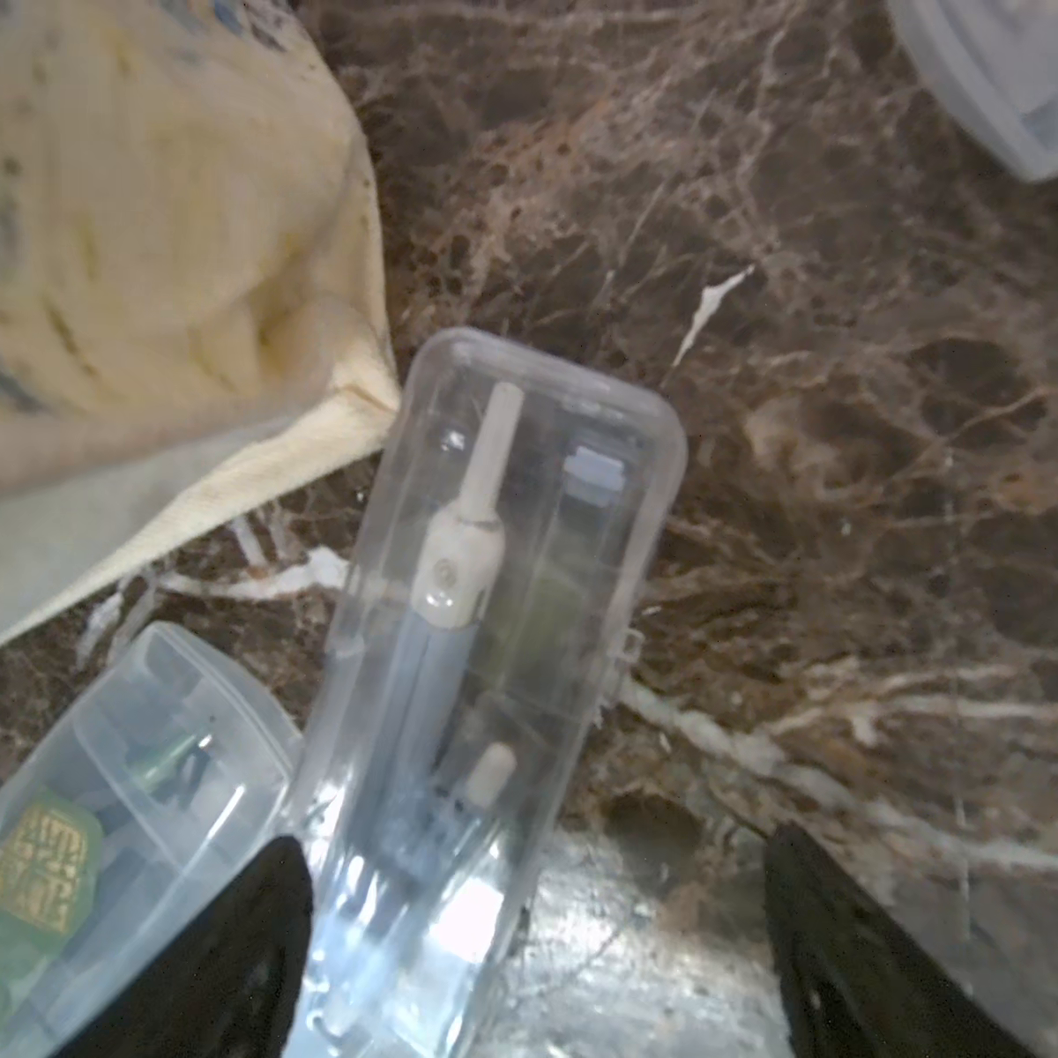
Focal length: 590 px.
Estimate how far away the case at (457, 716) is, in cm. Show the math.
Real size: about 4.6 cm
Edge pixels: (325, 677), (578, 752)
Apparent size = sqrt((578 - 325)^2 + (752 - 677)^2) = 264 px
Distance = focal length * real size / apparent size = 590 * 4.6 / 264 = 10.3 cm
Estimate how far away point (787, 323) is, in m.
0.095
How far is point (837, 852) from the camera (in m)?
0.096
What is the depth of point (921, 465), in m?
0.092
